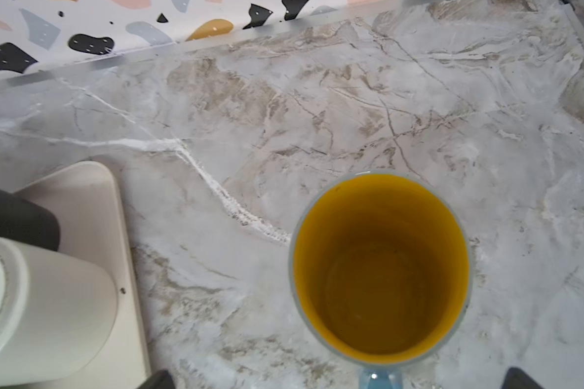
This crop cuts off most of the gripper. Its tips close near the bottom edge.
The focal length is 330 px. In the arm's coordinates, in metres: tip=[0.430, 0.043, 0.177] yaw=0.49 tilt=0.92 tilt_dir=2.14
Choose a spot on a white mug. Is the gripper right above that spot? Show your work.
White mug: pixel (5, 316)
Where the gripper would land: (353, 382)
Gap right in the picture ≈ -0.198 m
Gap up in the picture ≈ 0.028 m
Picture right, in the arm's axes = (cos(yaw), sin(yaw)) = (cos(0.49), sin(0.49)) = (0.882, 0.471)
Picture up, in the arm's axes = (-sin(yaw), cos(yaw)) = (-0.471, 0.882)
Move = gap right * picture right + gap up * picture up = -0.198 * (0.882, 0.471) + 0.028 * (-0.471, 0.882) = (-0.188, -0.069) m
Goal = tip + move = (0.430, 0.043) + (-0.188, -0.069) = (0.242, -0.026) m
Length of the move = sqrt((-0.188)^2 + (-0.069)^2) = 0.200 m
Lined up (within 0.02 m)? 0.200 >= 0.02, so no
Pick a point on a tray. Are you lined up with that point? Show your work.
Tray: pixel (77, 192)
Where the gripper would land: (353, 382)
Gap right in the picture ≈ -0.263 m
Gap up in the picture ≈ 0.142 m
Picture right, in the arm's axes = (cos(yaw), sin(yaw)) = (cos(0.49), sin(0.49)) = (0.882, 0.471)
Picture up, in the arm's axes = (-sin(yaw), cos(yaw)) = (-0.471, 0.882)
Move = gap right * picture right + gap up * picture up = -0.263 * (0.882, 0.471) + 0.142 * (-0.471, 0.882) = (-0.299, 0.001) m
Goal = tip + move = (0.430, 0.043) + (-0.299, 0.001) = (0.131, 0.044) m
Length of the move = sqrt((-0.299)^2 + 0.001^2) = 0.299 m
Lined up (within 0.02 m)? 0.299 >= 0.02, so no
